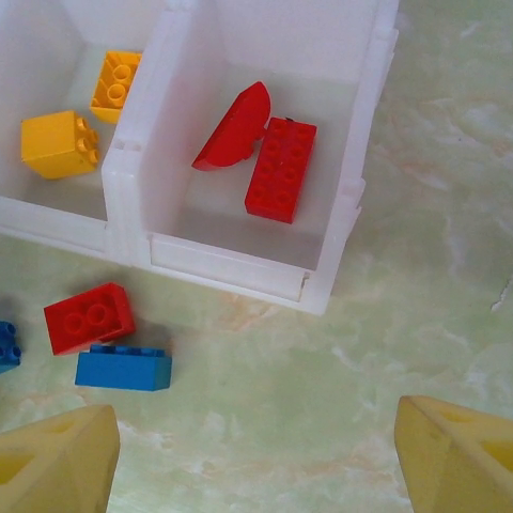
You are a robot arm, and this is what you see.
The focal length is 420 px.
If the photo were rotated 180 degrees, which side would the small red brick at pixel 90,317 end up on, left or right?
right
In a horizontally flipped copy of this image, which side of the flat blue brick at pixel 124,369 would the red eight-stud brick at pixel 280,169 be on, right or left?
left
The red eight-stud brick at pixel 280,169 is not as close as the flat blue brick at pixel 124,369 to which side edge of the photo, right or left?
left
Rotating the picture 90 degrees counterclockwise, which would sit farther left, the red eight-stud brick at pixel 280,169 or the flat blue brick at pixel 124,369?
the red eight-stud brick
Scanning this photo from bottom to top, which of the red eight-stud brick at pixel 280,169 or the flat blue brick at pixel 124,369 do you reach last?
the red eight-stud brick
